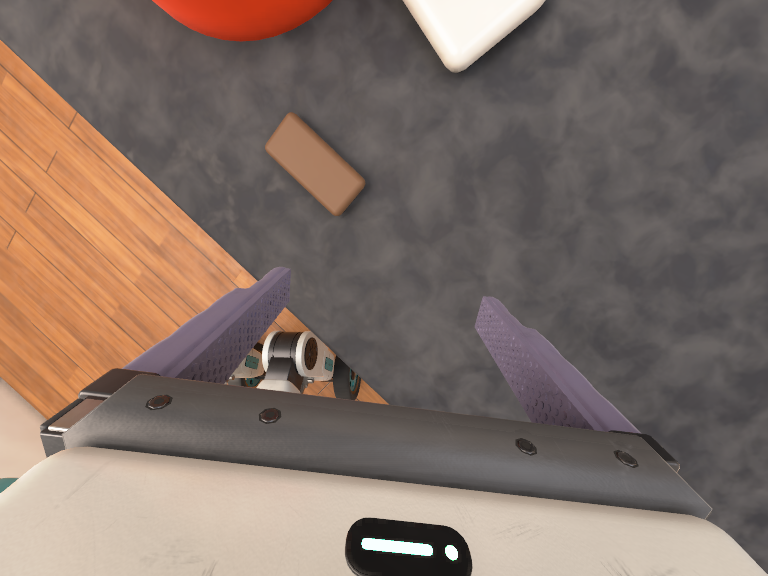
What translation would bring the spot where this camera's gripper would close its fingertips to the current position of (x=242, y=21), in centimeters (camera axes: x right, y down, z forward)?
(-16.0, -30.6, 13.5)

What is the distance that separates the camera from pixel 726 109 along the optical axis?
0.318 m

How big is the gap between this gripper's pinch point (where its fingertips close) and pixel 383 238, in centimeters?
20.2

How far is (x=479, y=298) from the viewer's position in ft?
1.287

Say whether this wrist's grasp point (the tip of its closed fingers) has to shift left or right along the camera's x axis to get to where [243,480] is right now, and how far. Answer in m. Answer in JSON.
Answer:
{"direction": "left", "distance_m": 0.025}

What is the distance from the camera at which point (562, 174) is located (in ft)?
1.156

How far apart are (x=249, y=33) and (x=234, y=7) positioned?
0.139 ft

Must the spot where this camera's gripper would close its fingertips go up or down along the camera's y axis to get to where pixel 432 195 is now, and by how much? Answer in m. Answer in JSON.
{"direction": "up", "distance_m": 0.122}

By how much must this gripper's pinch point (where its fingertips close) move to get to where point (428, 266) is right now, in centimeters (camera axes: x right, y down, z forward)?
(5.6, -3.5, 18.7)

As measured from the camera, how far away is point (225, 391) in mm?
73

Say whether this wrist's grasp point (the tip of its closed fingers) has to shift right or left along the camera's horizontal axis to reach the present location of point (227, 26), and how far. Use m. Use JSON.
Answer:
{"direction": "left", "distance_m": 0.181}

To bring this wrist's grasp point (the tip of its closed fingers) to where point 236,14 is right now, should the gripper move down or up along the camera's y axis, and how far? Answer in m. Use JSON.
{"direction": "up", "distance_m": 0.304}

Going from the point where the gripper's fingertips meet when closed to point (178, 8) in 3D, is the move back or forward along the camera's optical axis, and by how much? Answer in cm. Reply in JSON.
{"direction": "forward", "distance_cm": 12.7}

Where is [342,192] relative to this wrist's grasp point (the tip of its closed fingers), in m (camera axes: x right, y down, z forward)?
(-0.053, -0.125, 0.170)

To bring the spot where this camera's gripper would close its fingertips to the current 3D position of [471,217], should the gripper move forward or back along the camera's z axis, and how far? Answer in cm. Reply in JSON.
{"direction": "forward", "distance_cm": 16.8}

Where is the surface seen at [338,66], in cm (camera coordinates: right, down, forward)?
(-5.5, -26.6, 36.8)

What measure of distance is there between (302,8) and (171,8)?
14.6 centimetres

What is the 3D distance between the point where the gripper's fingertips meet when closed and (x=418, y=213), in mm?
208

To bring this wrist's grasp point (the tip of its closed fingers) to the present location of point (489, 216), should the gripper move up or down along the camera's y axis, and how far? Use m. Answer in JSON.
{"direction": "up", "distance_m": 0.094}
